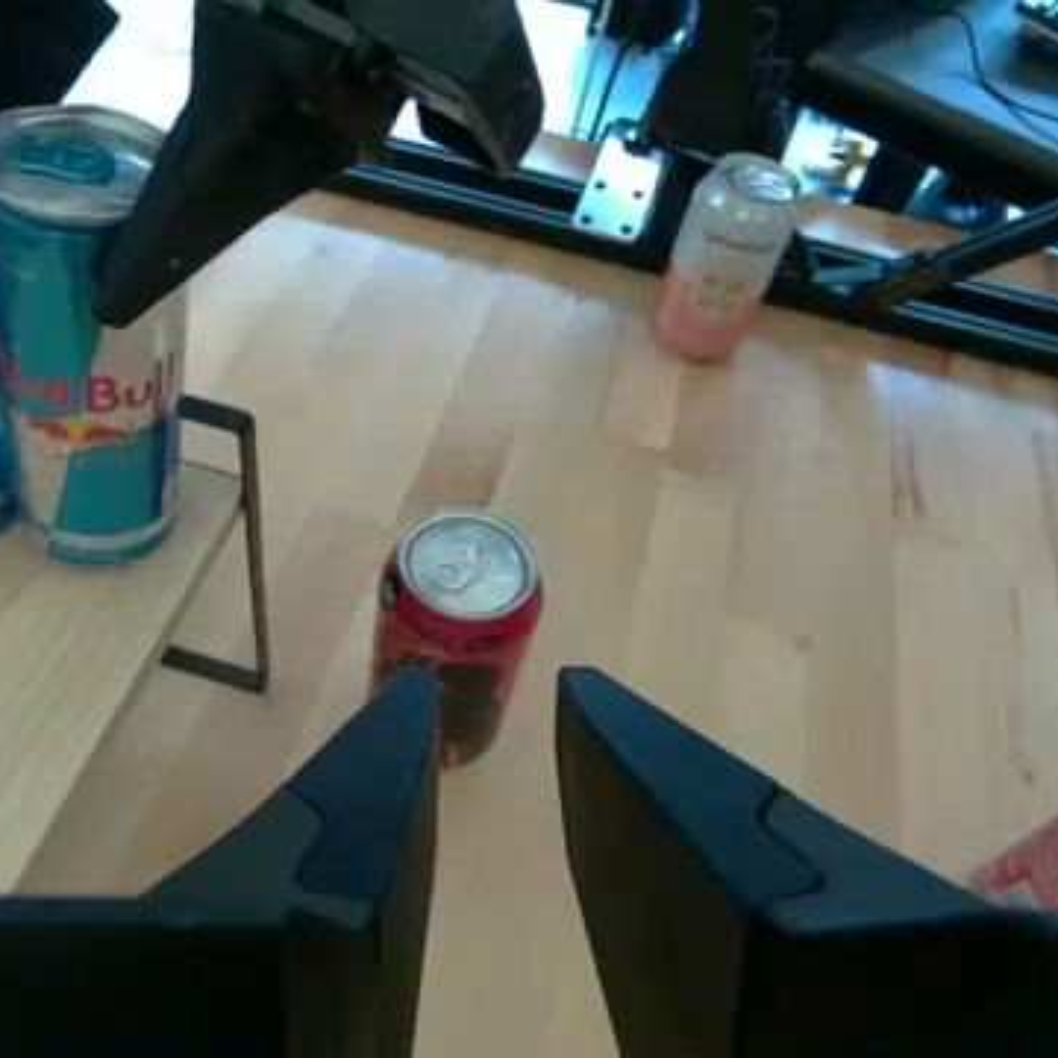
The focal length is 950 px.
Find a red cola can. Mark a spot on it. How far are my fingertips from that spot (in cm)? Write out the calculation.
Where the fingertips would meet: pixel (493, 705), depth ≈ 11.0 cm
Red cola can: pixel (459, 592), depth ≈ 36.2 cm
Forward = object depth − fingertip depth = 36.2 − 11.0 = 25.2 cm
Right of the fingertips ≈ 1.1 cm
Down from the fingertips ≈ 0.1 cm
Total distance = √(forward² + right² + down²) = √(25.2² + 1.1² + 0.1²) = 25.2 cm
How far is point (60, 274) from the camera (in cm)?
22.8
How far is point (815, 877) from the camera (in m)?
0.060
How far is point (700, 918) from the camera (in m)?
0.065
